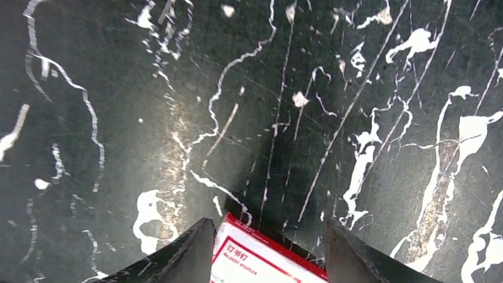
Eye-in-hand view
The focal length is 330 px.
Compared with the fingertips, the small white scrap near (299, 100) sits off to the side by 1.4 centimetres to the right.
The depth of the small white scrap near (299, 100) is 15.0 centimetres.
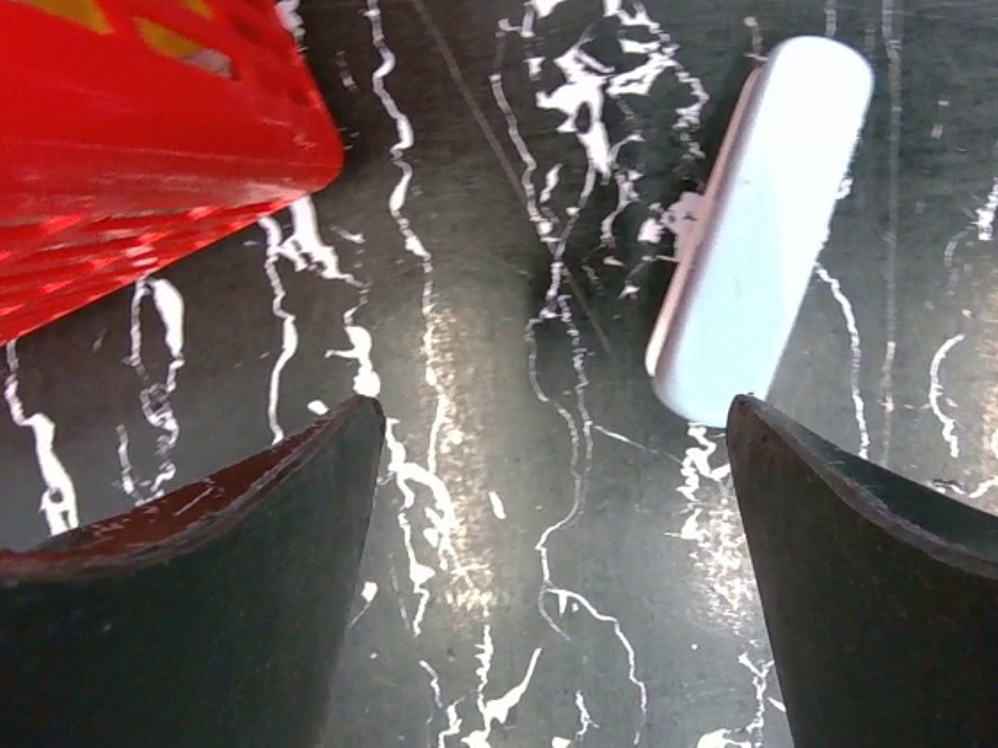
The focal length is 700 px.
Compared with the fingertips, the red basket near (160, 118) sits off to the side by 6.7 centimetres to the left.
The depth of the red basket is 11.7 centimetres.
